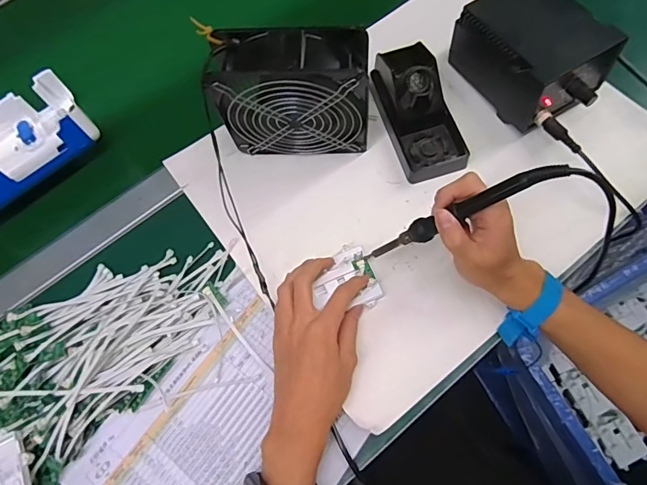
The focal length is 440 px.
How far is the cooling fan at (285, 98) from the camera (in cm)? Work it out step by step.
Edge pixels: (202, 84), (368, 84)
True size ≈ 17.8 cm
Size in the image = 368 − 202 = 166 px
Distance from the camera = focal length × true size / size in the image = 440 × 17.8 / 166 = 47.2 cm
